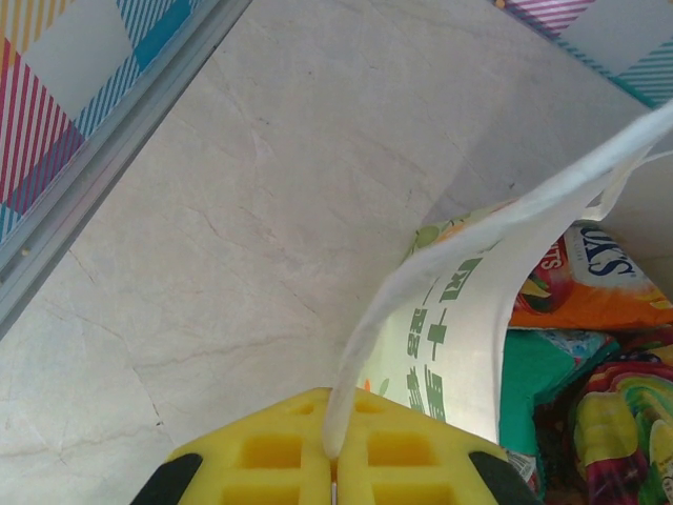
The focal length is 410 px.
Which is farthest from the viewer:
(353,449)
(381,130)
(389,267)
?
(381,130)

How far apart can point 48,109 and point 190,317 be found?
19.4 cm

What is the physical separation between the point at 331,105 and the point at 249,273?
6.97 inches

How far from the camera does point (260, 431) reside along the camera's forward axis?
2.77 inches

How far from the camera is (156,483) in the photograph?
2.21 inches

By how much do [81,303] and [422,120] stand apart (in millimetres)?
343

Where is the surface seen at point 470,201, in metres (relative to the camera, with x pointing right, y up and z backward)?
(0.137, 0.051, -0.404)

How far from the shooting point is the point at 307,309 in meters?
0.350

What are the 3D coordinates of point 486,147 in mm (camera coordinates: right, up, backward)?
(159, 108, -420)

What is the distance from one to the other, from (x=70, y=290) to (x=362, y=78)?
31.8cm

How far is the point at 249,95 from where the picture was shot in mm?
375

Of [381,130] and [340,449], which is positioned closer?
[340,449]

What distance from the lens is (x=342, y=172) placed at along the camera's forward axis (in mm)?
381

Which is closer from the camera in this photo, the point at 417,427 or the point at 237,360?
the point at 417,427

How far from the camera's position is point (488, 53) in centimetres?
44.4

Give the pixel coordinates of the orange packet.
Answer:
(589, 284)

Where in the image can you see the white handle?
[395, 294]

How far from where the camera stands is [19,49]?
0.860 ft

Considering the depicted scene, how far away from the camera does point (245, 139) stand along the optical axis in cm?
36.6
